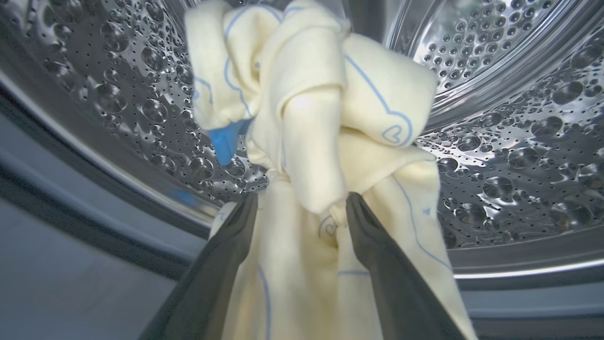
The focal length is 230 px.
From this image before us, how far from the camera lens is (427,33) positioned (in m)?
0.268

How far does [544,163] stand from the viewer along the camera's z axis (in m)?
0.199

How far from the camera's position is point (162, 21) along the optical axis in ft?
0.809

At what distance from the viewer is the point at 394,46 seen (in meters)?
0.279

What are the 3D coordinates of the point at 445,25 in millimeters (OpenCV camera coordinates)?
(167, -161, 259)

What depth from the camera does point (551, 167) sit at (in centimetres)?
19.2

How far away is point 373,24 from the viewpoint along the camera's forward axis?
0.873 feet

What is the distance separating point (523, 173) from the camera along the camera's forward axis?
0.683ft

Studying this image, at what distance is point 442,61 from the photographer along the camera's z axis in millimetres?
284

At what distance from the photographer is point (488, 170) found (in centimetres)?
23.3
